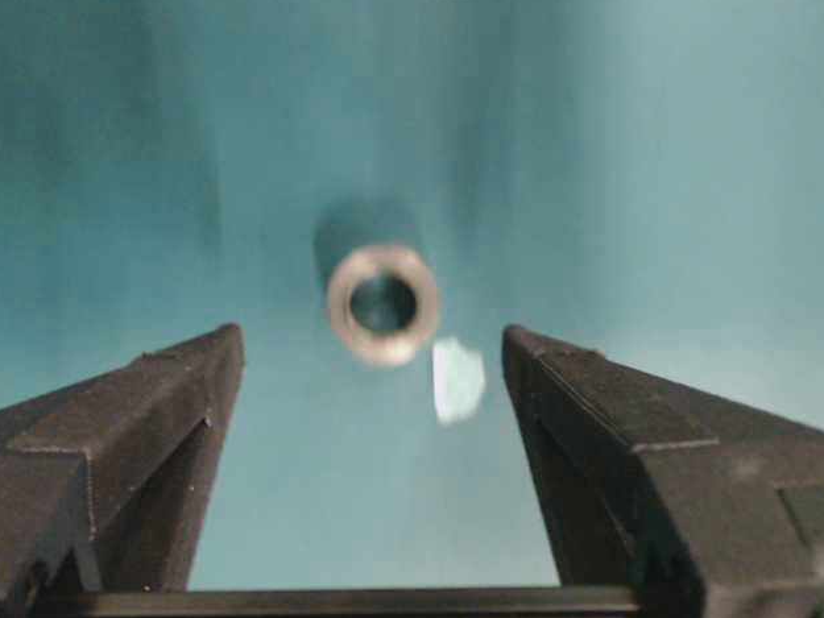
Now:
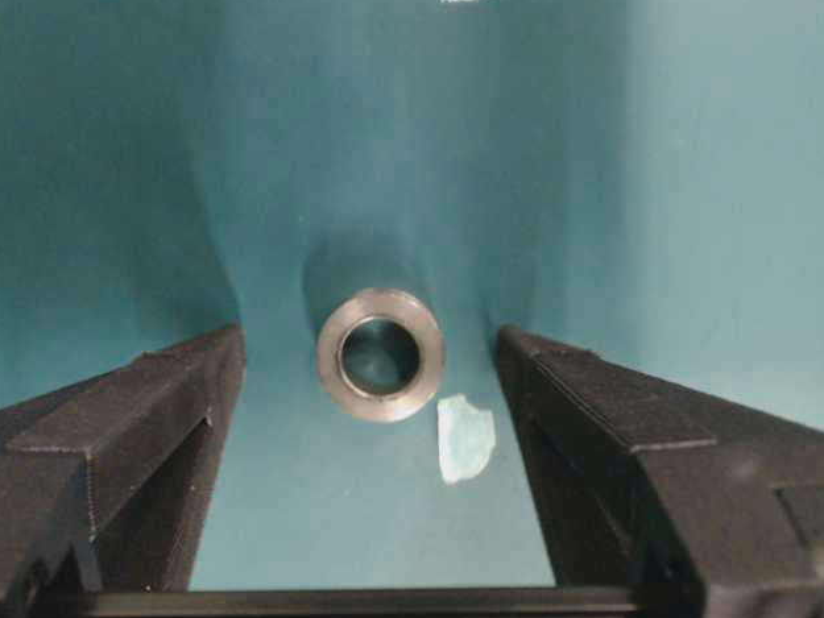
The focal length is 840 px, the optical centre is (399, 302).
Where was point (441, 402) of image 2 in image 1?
[435, 345]
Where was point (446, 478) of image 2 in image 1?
[441, 416]
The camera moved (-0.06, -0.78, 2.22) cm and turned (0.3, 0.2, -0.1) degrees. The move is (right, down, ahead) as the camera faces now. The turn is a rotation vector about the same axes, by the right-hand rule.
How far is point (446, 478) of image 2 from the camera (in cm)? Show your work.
Match in image 1: (441, 416)
Lens distortion: small
Corrected for the turn = (441, 416) rotated by (-0.3, -0.2, 0.1) degrees = (438, 421)
Disparity in y = 421 - 478 = -57 px
Pixels from centre = 421 - 302 = 119 px
Depth = (focal length * move down - pixels from centre * move ahead) / disparity = (840 * (-0.78) - 119 * 2.22) / (-57) = (-655.2 - 264.18) / (-57) = -919.38 / (-57) = 16.1 cm
